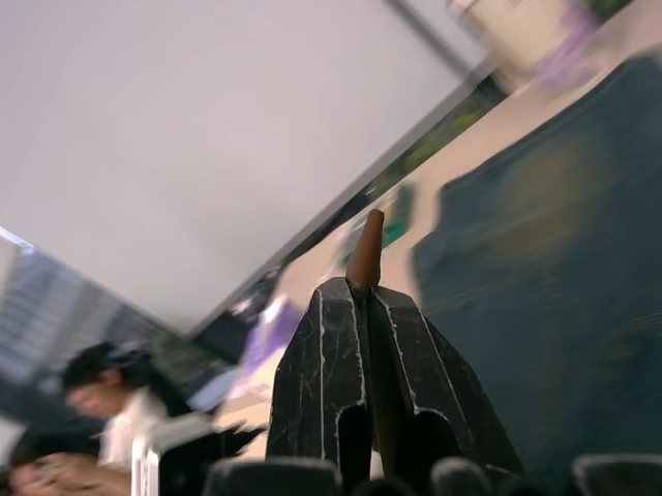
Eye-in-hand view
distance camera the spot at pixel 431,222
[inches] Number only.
20.8
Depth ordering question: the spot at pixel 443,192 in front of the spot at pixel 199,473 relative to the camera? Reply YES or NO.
NO.
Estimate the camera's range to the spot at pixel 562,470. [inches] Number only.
8.8
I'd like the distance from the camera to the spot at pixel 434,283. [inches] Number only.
17.1
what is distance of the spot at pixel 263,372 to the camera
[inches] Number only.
22.7
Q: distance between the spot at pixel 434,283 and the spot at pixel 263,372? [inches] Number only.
11.3
